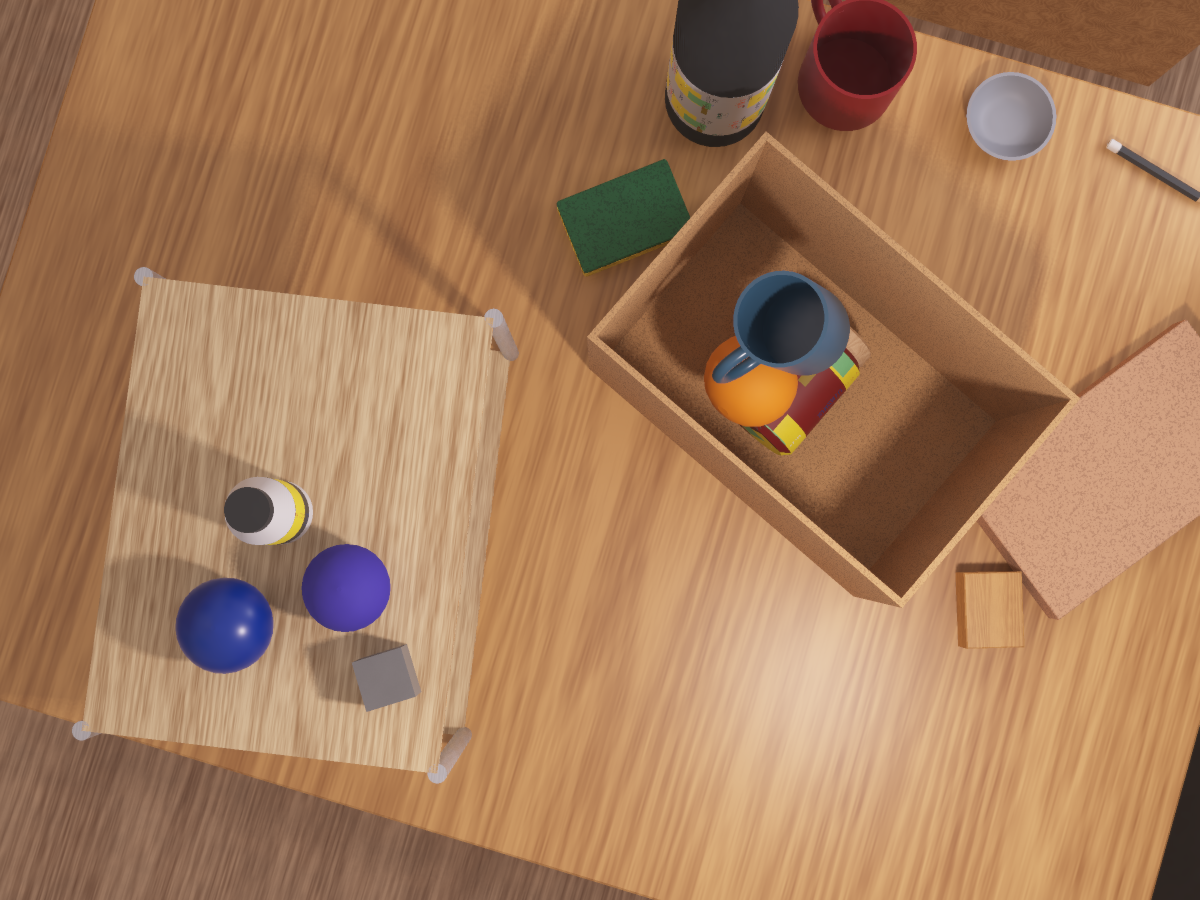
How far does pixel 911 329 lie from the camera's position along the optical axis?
130.8 centimetres

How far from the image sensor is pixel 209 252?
1.37 metres

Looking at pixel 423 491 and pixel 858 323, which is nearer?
pixel 423 491

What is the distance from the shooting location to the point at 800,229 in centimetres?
129.8

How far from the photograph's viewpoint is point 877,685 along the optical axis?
4.434ft

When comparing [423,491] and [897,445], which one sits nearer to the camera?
[423,491]

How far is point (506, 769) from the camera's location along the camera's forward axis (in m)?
1.35

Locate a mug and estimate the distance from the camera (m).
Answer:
[785,327], 1.216 m

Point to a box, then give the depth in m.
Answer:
(1107,477), 1.328 m

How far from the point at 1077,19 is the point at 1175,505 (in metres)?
0.94

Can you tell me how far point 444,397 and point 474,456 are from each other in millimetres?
48

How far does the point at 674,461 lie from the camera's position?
136.2cm

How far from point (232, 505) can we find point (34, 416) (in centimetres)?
42.3

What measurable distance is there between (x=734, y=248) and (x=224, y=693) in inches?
22.52

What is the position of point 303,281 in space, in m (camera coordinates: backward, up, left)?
(-1.371, 0.146, 0.257)

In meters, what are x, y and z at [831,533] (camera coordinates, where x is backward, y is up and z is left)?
(-1.356, -0.072, -0.199)

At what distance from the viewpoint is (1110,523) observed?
4.351 ft

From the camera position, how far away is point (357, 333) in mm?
1146
